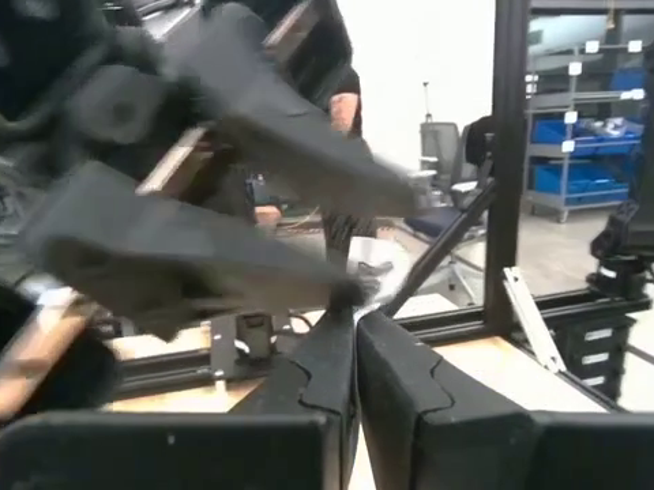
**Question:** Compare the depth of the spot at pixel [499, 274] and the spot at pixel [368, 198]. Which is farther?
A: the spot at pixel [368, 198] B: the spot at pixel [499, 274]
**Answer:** B

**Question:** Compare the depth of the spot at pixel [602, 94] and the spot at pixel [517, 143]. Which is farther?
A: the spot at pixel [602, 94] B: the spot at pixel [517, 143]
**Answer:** A

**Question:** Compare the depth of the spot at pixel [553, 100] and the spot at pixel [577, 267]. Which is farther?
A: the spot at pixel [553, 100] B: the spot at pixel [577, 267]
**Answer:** A

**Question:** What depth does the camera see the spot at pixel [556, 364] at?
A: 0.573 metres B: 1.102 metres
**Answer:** A

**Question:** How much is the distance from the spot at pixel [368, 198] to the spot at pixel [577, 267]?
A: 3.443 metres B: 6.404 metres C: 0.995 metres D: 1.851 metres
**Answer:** A

